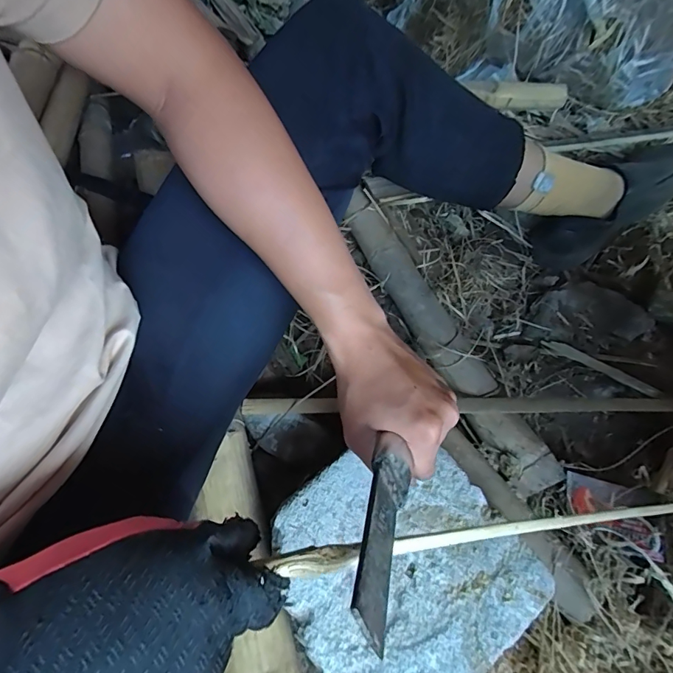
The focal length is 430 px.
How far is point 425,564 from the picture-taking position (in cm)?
38.5

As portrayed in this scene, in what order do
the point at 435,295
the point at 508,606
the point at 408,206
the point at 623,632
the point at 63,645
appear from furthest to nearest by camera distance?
the point at 408,206 → the point at 435,295 → the point at 623,632 → the point at 508,606 → the point at 63,645

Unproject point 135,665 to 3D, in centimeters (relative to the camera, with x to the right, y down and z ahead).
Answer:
(-7.8, 12.7, 17.8)

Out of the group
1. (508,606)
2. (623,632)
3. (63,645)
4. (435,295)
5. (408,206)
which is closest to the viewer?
(63,645)

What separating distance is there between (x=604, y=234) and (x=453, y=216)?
0.20 metres

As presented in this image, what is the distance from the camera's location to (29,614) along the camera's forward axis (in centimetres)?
16.7

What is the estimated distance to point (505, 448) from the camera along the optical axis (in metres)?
0.48

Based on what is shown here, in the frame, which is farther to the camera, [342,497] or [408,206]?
[408,206]

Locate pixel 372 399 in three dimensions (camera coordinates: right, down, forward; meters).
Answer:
(0.026, 0.043, 0.319)

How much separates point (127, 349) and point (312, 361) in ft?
0.95

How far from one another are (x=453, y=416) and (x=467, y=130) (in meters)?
0.33

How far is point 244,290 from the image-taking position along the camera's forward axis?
346mm

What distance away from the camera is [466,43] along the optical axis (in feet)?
2.58

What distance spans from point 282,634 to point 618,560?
0.32m

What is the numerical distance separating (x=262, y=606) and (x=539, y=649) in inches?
12.62

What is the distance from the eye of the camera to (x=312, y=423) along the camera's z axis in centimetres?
51.5

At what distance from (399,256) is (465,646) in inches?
16.36

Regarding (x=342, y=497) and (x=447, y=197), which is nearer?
(x=342, y=497)

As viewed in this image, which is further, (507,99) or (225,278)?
(507,99)

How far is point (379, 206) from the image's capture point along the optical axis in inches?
24.52

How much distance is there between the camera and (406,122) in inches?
16.93

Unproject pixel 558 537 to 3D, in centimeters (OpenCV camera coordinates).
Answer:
(21.3, 19.1, 44.3)

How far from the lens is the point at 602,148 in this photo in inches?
26.90
